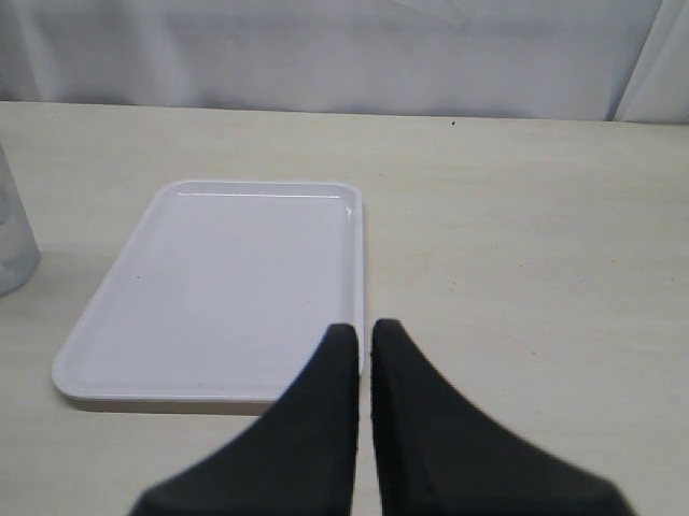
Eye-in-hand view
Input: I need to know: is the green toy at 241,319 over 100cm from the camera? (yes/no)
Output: The camera can't see the green toy from here.
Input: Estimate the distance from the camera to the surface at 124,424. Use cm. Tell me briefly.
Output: Depth: 32.1cm.
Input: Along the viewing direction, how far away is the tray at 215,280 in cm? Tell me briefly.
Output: About 42.9cm.
